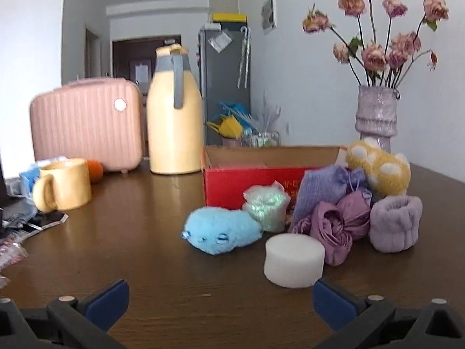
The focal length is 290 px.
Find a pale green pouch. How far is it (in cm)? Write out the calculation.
Position in the image: (267, 205)
Opposite edges: (245, 201), (286, 210)
Size in the image = sqrt((286 - 245)**2 + (210 - 201)**2) = 42 px
Actual size ~ 5.4 cm
Distance from the camera = focal length * actual size / size in the image = 290 * 5.4 / 42 = 37.3 cm
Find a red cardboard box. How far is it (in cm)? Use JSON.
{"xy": [224, 182], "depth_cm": 43.1}
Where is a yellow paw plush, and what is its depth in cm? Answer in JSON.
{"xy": [381, 168], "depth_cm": 35.3}
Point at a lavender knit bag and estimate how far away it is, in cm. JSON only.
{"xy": [326, 186], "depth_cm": 33.3}
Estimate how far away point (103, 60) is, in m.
3.953
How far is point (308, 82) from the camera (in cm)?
171.8
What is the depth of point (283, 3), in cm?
184.0
